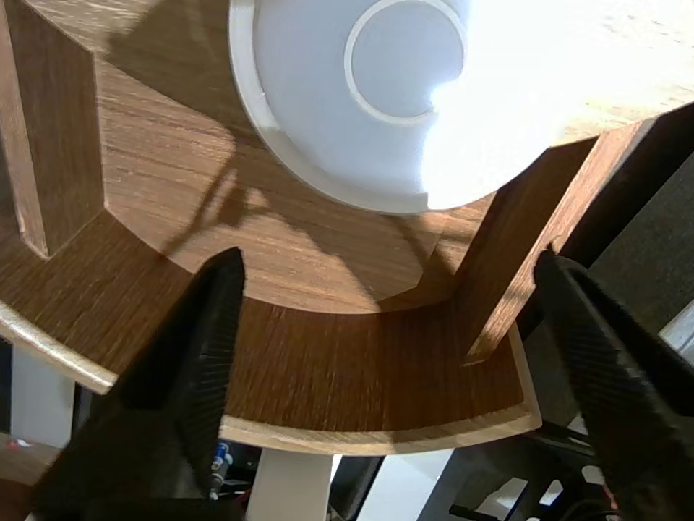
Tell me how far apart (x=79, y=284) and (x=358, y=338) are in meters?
0.183

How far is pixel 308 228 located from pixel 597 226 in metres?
0.678

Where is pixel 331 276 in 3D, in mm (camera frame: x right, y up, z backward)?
(-12, -12, -332)

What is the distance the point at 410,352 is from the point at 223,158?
17.4cm

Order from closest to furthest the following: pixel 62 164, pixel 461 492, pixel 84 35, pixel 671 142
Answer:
1. pixel 84 35
2. pixel 62 164
3. pixel 461 492
4. pixel 671 142

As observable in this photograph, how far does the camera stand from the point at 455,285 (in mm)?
325

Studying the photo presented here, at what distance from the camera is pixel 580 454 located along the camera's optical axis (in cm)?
39.0

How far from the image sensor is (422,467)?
1.276 feet

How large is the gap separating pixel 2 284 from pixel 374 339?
224 millimetres

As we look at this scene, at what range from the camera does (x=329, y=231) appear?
312 millimetres

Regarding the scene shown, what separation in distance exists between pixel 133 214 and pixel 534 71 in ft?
0.954

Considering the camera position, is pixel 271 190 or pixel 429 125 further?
pixel 271 190

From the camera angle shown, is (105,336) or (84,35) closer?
(84,35)

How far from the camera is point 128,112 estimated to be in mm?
279

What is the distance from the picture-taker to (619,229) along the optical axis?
80.3 centimetres

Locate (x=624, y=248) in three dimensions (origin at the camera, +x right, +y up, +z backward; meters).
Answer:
(0.396, 0.017, -0.671)

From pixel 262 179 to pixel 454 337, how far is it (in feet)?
0.524

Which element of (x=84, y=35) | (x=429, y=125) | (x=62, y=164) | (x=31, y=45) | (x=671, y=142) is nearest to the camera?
(x=429, y=125)

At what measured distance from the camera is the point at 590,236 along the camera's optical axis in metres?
0.822

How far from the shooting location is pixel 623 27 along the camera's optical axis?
138 mm

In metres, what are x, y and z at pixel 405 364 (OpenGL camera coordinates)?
(0.037, -0.068, -0.302)

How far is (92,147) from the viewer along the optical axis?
0.936 feet

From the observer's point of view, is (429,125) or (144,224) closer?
(429,125)
